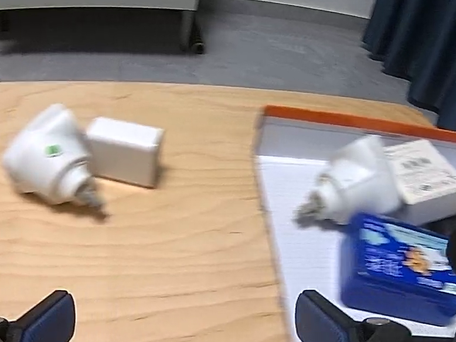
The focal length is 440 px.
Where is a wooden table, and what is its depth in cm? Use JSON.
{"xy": [13, 243], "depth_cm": 27.5}
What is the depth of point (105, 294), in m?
0.257
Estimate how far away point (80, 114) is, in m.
0.384
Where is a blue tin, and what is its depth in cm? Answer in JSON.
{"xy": [394, 270], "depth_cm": 24.5}
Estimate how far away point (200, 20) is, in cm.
153.1
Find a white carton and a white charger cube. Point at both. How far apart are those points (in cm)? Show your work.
White carton: at (426, 179), depth ≈ 29.8 cm
White charger cube: at (126, 150), depth ≈ 30.3 cm
Difference in the image plane ≈ 22.7 cm
Depth difference = 30.3 − 29.8 = 0.5 cm
Distance = √(difference in the image plane² + depth difference²) = √(22.7² + 0.5²) = 22.7 cm
